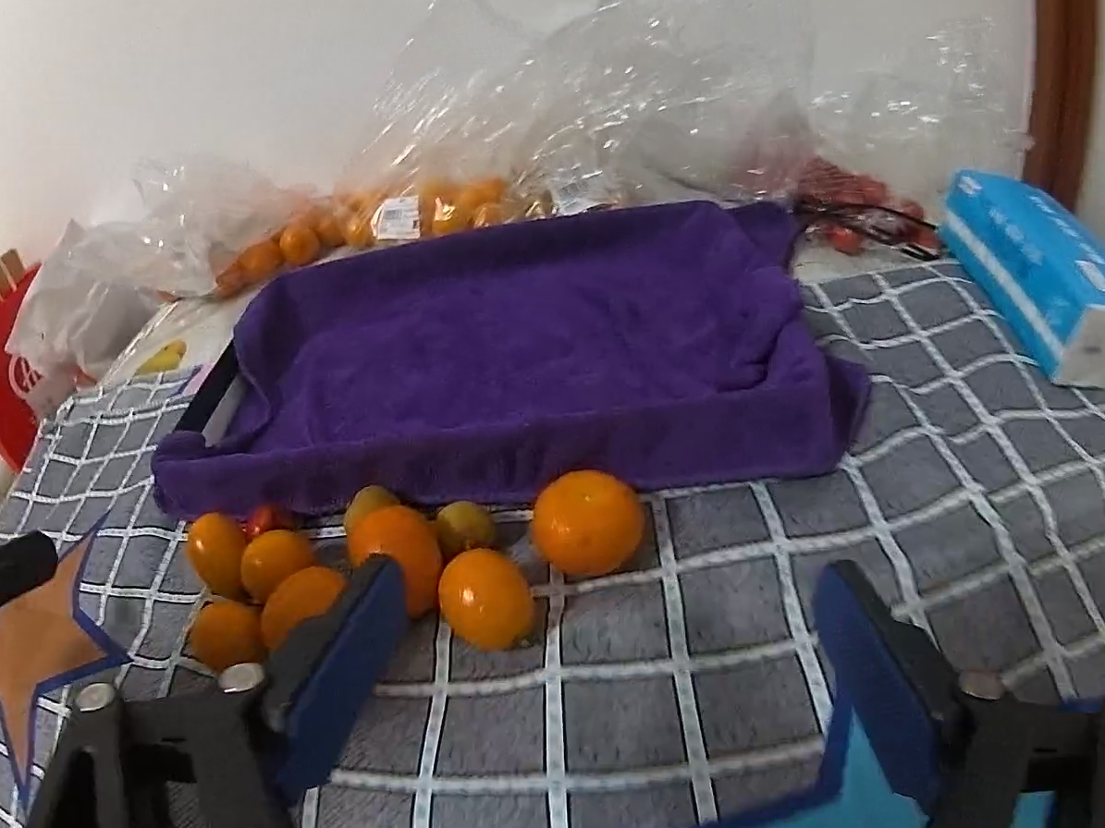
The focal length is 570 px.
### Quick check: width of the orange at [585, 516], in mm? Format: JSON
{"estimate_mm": 40}

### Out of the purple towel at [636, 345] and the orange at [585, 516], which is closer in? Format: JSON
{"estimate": "orange"}

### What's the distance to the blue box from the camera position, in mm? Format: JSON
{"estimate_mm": 211}

